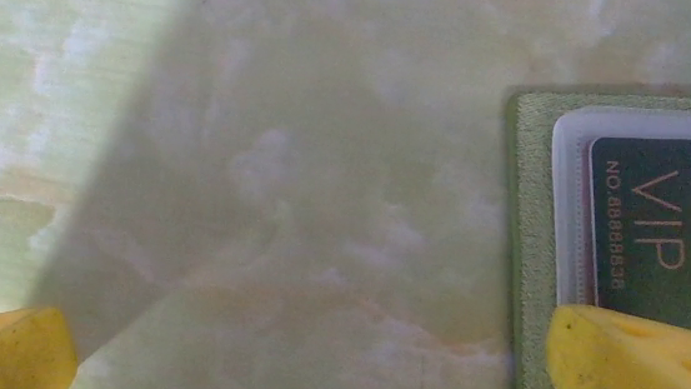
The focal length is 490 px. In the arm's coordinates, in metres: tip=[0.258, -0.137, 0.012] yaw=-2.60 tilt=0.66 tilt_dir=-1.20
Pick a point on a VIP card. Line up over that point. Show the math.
VIP card: at (649, 235)
Going straight down, the gripper lands at: (300, 296)
Error right in the image ≈ 0.069 m
Error up in the image ≈ 0.012 m
Image right, in the arm's axes = (cos(yaw), sin(yaw)) = (cos(-2.60), sin(-2.60)) = (-0.857, -0.516)
Image up, in the arm's axes = (-sin(yaw), cos(yaw)) = (0.516, -0.857)
Move = error right × image right + error up × image up = 0.069 × (-0.857, -0.516) + 0.012 × (0.516, -0.857) = (-0.053, -0.046) m
New position = tip + move = (0.258, -0.137) + (-0.053, -0.046) = (0.205, -0.183) m
Distance to move = √((-0.053)² + (-0.046)²) = 0.070 m
Lined up already (within 0.02 m)? 0.070 ≥ 0.02, so no
